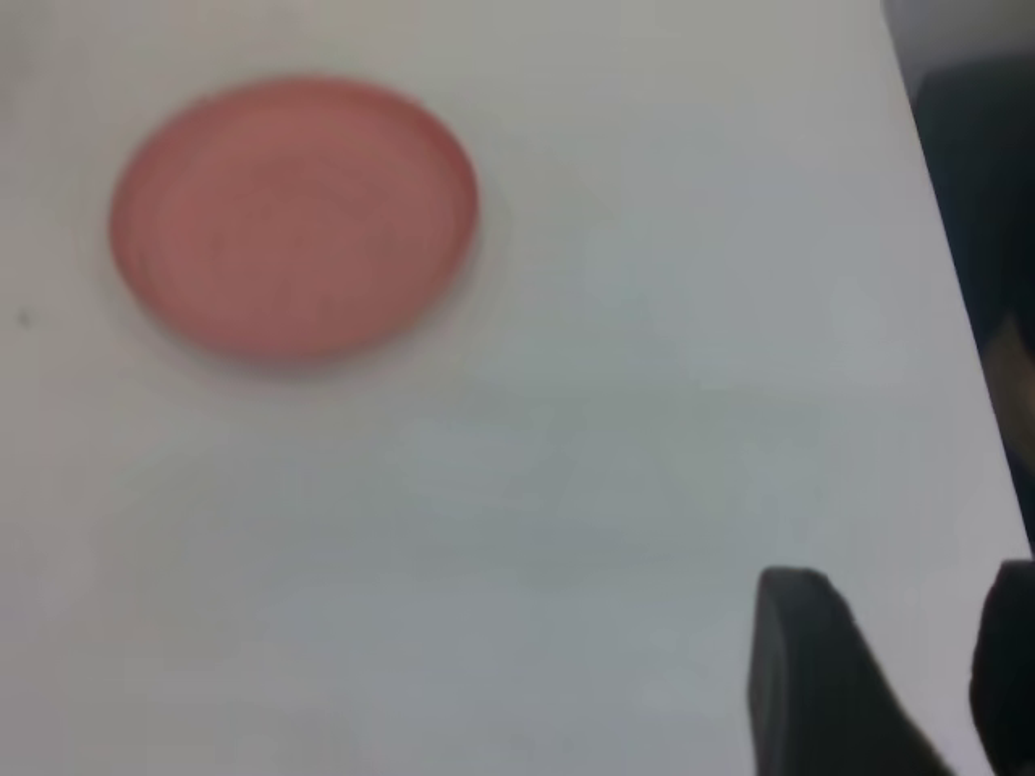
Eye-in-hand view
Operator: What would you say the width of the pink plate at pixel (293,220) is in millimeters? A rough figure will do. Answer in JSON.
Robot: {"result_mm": 210}
